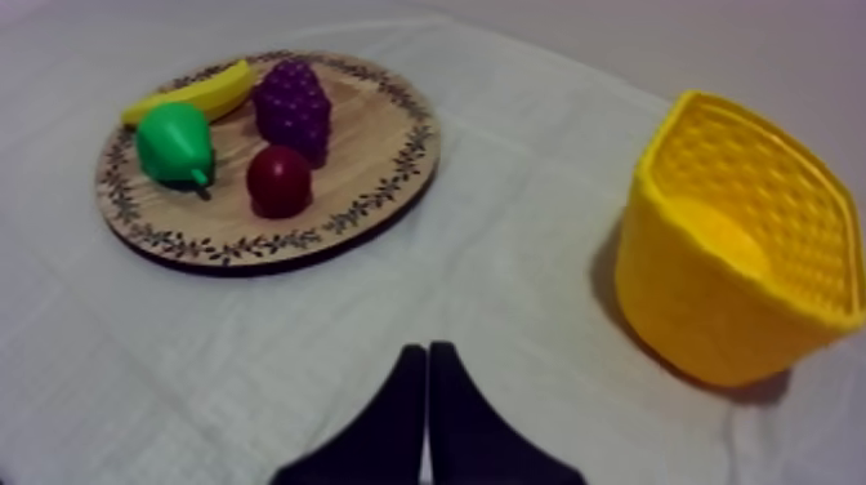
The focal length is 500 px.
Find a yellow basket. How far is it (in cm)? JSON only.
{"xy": [759, 249], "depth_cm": 39.1}
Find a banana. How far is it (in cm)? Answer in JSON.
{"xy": [214, 94], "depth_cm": 39.6}
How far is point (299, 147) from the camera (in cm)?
37.2
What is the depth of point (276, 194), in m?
0.323
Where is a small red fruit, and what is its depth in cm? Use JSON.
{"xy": [277, 172], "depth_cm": 32.1}
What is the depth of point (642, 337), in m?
0.313
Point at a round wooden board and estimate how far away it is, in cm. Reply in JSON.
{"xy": [193, 231], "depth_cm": 31.7}
